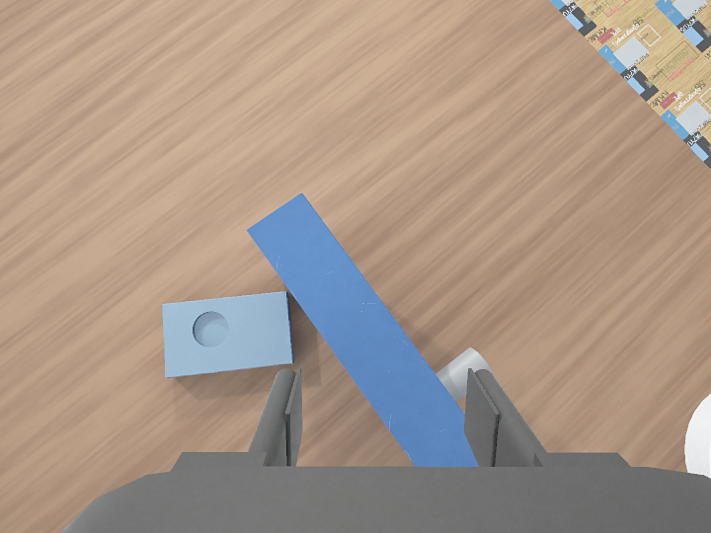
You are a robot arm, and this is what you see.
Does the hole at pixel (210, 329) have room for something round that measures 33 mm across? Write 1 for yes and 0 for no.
0
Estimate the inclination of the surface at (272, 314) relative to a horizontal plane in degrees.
0
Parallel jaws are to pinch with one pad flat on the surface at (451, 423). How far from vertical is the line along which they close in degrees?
0
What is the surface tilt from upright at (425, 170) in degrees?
90
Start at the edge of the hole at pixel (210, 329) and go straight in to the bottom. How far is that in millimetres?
3
